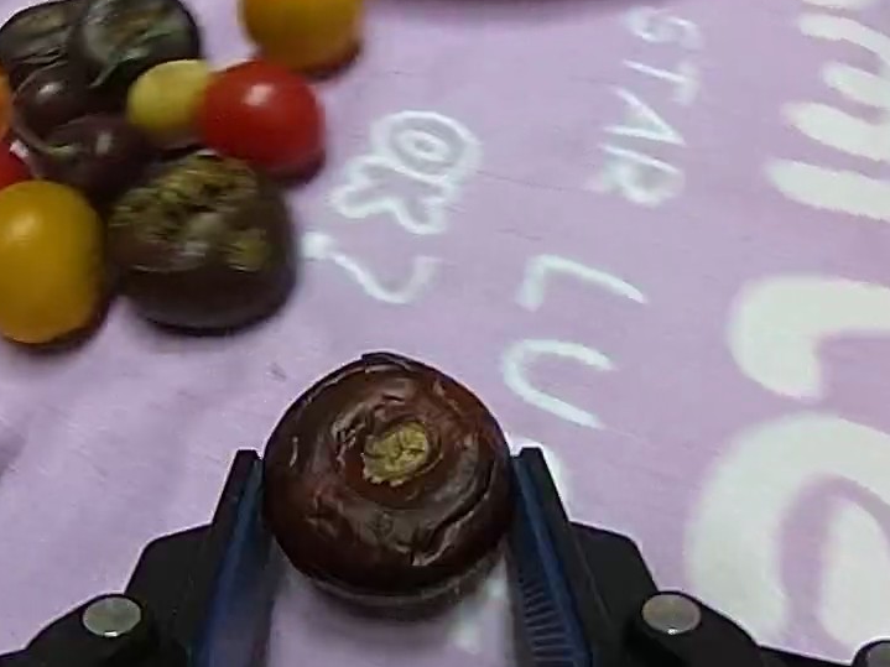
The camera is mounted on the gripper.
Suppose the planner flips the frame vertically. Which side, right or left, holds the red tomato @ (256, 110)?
left
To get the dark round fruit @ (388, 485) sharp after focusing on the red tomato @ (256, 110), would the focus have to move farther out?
no
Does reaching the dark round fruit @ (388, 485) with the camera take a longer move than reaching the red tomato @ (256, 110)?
no
